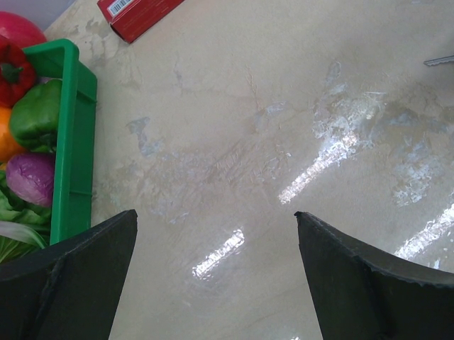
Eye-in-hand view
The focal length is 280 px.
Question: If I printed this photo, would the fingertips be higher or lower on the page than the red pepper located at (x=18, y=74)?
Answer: Lower.

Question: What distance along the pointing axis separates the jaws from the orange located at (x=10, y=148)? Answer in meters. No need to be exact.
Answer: 0.17 m.

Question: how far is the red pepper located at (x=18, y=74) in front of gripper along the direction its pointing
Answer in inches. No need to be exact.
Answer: 9 in.

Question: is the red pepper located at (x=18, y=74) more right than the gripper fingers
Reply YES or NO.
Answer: NO.

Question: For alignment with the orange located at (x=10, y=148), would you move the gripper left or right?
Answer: Left.

